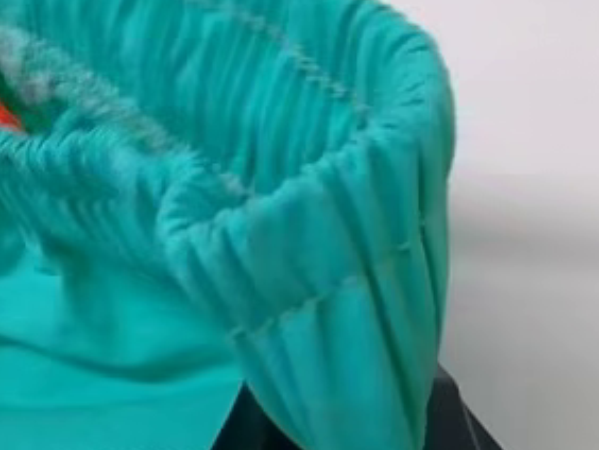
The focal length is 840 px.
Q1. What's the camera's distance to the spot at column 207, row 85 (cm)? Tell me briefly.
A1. The distance between the lens and the spot at column 207, row 85 is 8.4 cm.

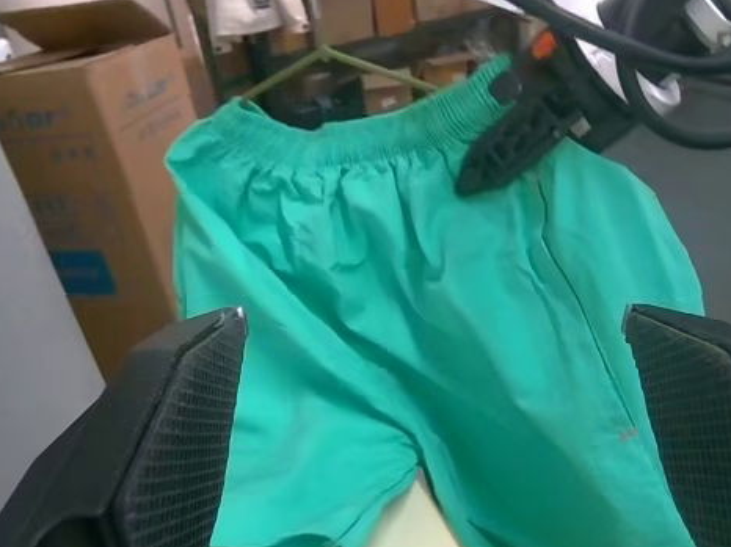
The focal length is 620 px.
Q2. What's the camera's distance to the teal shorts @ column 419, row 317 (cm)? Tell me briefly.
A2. The distance between the lens and the teal shorts @ column 419, row 317 is 36.6 cm.

